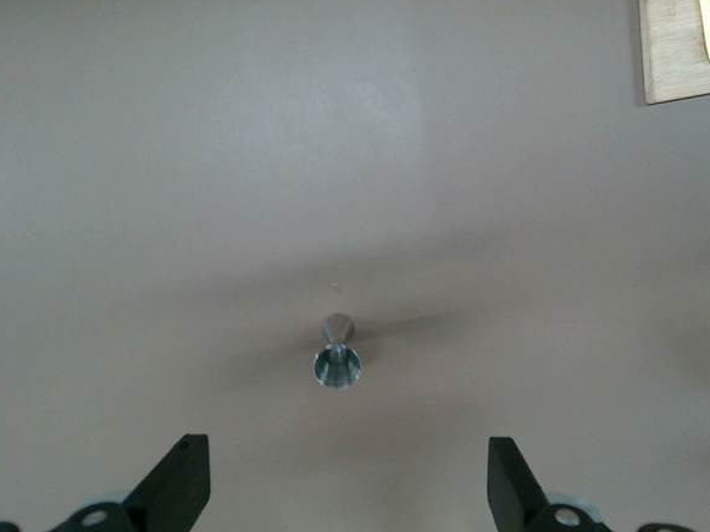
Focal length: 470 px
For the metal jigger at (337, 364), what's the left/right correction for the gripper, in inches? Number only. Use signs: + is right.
-1.5
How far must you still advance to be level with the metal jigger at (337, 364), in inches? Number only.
12.9
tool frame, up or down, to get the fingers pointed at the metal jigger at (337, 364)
down
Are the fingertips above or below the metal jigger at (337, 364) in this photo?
below
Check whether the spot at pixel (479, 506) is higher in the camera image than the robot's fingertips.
no
